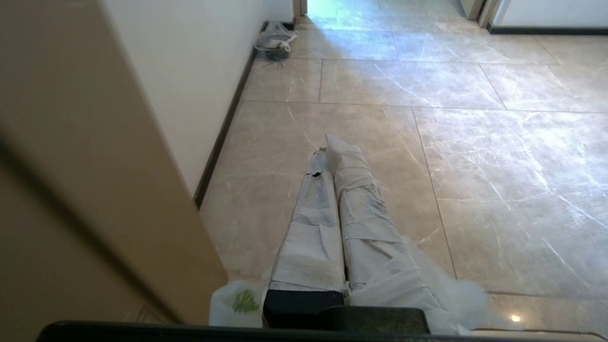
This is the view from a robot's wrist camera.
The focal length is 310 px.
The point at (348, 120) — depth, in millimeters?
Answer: 1293 mm
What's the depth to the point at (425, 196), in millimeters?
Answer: 1009 mm
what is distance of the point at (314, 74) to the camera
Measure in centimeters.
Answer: 154.6 cm
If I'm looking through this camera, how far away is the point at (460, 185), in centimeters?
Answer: 103.9 cm
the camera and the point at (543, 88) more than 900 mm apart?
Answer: Yes
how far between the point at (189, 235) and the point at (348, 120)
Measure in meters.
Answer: 0.895 m
